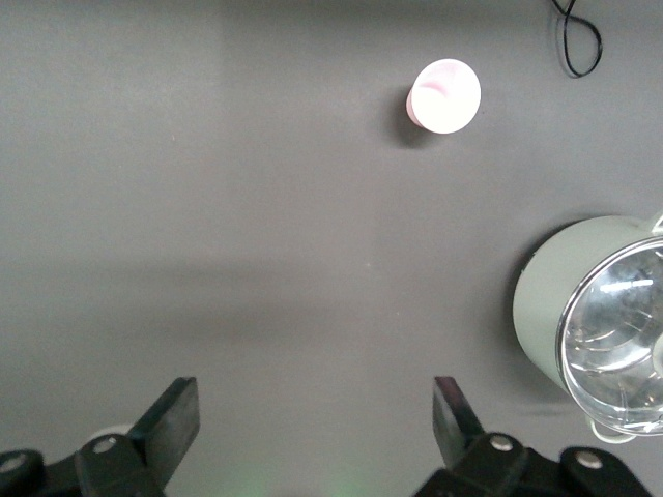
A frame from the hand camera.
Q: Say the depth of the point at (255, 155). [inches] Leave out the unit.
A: 20.7
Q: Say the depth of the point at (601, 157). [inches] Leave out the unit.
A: 21.1
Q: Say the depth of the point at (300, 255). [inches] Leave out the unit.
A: 21.9
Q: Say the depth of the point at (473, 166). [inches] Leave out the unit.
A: 21.1
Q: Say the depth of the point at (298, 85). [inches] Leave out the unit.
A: 20.0
